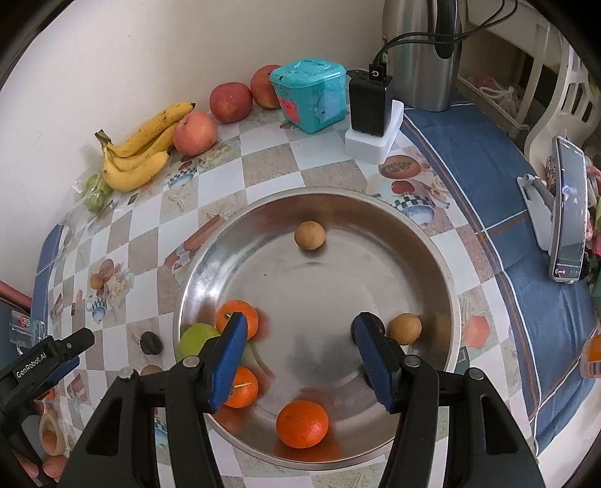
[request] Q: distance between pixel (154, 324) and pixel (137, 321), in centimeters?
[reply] 3.3cm
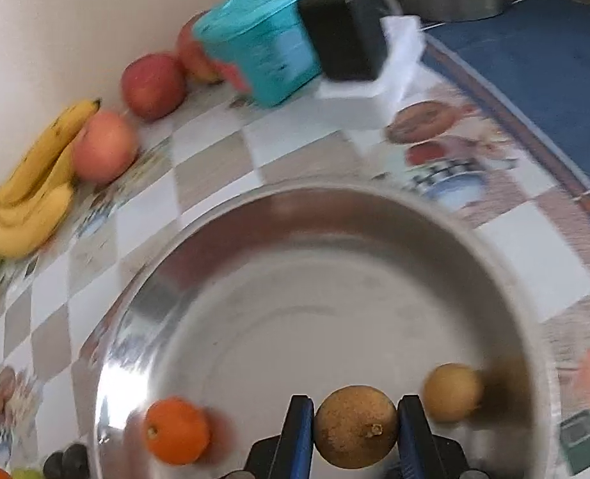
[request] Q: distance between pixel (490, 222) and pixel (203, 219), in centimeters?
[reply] 15.9cm
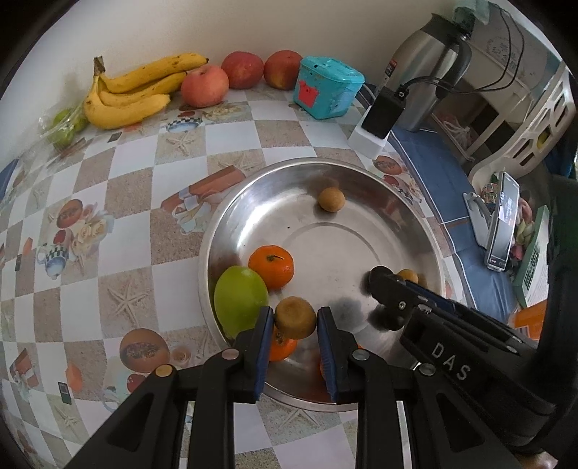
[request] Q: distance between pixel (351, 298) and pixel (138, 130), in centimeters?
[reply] 35.1cm
